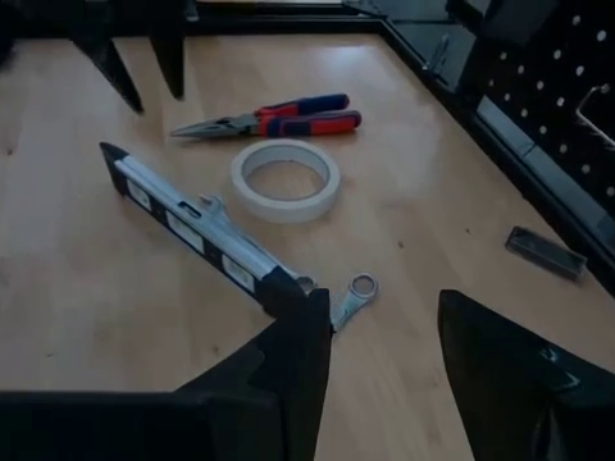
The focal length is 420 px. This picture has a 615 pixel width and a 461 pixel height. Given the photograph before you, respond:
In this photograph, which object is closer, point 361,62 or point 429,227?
point 429,227

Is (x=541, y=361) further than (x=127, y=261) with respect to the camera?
No

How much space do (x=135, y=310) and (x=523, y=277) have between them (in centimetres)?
30.9

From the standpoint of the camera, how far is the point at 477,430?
0.258 ft

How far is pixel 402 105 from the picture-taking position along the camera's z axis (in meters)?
0.523

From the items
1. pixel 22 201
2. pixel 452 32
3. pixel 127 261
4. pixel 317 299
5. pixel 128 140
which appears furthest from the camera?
pixel 452 32

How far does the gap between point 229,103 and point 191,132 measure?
82mm

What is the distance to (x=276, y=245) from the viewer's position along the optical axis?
0.349 meters

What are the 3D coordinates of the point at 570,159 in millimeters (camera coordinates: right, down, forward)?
(255, -69, 382)

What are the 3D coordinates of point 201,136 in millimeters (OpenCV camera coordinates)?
(-107, -96, 435)

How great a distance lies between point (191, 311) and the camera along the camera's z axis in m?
0.302

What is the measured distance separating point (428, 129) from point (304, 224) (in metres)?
0.225

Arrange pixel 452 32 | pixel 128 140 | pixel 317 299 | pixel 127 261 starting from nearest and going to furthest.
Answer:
pixel 317 299
pixel 127 261
pixel 128 140
pixel 452 32

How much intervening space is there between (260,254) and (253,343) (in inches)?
8.70

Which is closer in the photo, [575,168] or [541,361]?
[541,361]

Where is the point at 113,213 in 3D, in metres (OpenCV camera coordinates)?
(-0.161, -0.014, 0.361)

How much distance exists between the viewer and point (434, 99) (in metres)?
0.544

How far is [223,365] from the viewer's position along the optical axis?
68 mm

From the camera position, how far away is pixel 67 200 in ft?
1.205

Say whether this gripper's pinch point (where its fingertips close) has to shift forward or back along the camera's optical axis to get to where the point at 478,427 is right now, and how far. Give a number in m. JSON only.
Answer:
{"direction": "back", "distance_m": 0.030}

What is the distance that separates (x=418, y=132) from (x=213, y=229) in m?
0.292

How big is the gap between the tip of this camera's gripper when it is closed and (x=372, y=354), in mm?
195

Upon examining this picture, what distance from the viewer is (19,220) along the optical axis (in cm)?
34.8

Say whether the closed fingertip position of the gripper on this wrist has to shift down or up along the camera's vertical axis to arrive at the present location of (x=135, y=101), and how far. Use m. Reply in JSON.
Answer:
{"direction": "up", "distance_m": 0.104}

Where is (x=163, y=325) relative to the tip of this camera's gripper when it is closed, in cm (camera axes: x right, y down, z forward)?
(-11.8, 4.6, 18.5)

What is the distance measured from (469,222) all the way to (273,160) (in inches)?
7.96

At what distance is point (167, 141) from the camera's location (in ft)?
1.418
